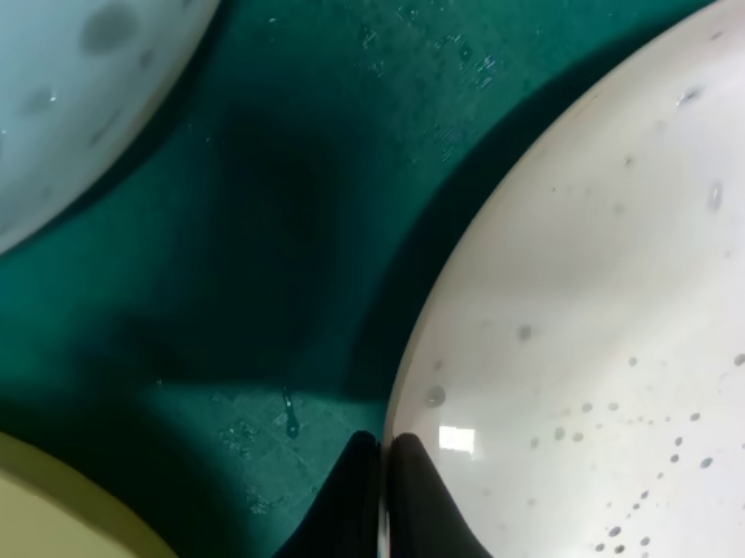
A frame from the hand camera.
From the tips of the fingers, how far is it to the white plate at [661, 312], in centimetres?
From the fingertips, the distance to the white plate at [661, 312] comes to 6.7 centimetres.
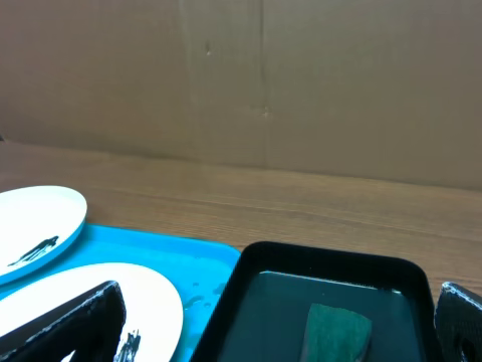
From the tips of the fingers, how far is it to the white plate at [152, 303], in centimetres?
From the fingertips, the distance to the white plate at [152, 303] comes to 26.3 centimetres.
